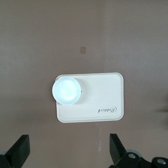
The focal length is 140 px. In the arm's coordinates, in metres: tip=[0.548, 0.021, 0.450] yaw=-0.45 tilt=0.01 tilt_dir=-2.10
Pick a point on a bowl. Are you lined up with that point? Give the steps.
Bowl: pixel (66, 90)
Going straight down, the gripper lands at: (76, 89)
Offset right in the image ≈ -0.044 m
Offset up in the image ≈ -0.005 m
Image right, in the arm's axes = (cos(yaw), sin(yaw)) = (cos(-0.45), sin(-0.45)) = (0.900, -0.435)
Image up, in the arm's axes = (-sin(yaw), cos(yaw)) = (0.435, 0.900)
Move = offset right · image right + offset up · image up = -0.044 · (0.900, -0.435) + (-0.005) · (0.435, 0.900) = (-0.042, 0.015) m
Goal = tip + move = (0.548, 0.021) + (-0.042, 0.015) = (0.506, 0.036) m
Distance to move = √((-0.042)² + 0.015²) = 0.045 m
Lined up (within 0.02 m)? 0.045 ≥ 0.02, so no
